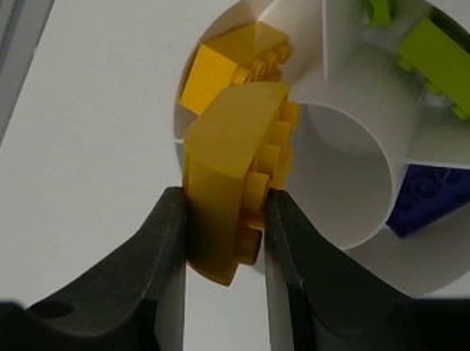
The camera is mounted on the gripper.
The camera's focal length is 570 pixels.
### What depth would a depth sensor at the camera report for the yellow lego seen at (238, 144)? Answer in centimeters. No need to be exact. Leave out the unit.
14

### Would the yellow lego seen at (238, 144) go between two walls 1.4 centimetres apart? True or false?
false

